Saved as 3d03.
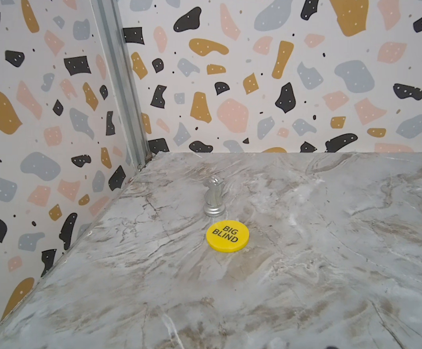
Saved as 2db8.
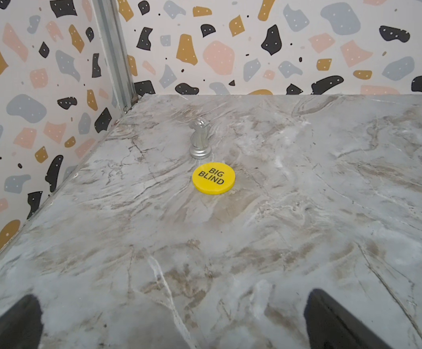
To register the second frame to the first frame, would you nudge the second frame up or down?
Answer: down
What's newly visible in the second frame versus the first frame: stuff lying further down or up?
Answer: down
